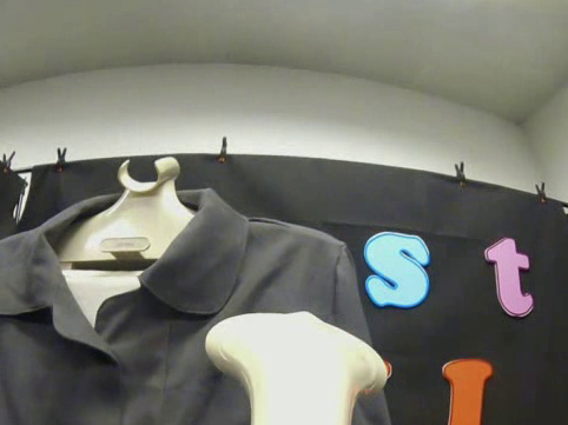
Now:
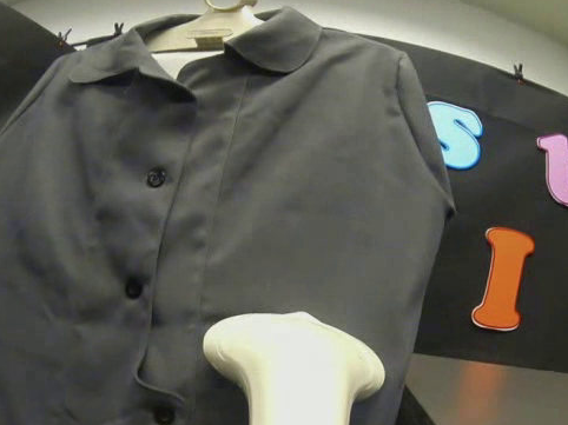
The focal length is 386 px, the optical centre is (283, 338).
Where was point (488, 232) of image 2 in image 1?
[445, 368]
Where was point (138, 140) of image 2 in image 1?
[68, 412]
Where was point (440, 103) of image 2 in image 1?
[385, 233]
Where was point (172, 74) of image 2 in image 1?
[89, 320]
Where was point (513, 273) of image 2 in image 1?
[474, 401]
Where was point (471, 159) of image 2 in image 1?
[421, 294]
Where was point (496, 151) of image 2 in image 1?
[445, 277]
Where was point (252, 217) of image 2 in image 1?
out of view
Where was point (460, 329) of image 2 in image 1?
out of view
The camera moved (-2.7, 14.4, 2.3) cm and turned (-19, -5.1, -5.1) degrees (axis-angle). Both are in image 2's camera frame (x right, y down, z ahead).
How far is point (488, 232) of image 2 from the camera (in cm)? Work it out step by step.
Match in image 1: (445, 368)
Lens distortion: too large to triangulate
Depth ≈ 97.8 cm
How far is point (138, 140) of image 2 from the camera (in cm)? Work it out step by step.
Match in image 1: (68, 412)
Lens distortion: too large to triangulate
Depth ≈ 26.1 cm
